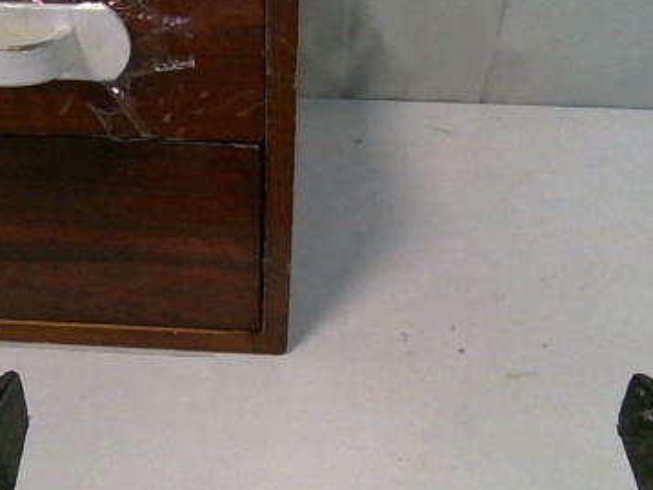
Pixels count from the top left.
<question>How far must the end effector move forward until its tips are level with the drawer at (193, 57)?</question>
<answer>204 millimeters in the pointing direction.</answer>
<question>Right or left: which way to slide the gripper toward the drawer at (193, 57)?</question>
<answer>It's left for the drawer at (193, 57).</answer>
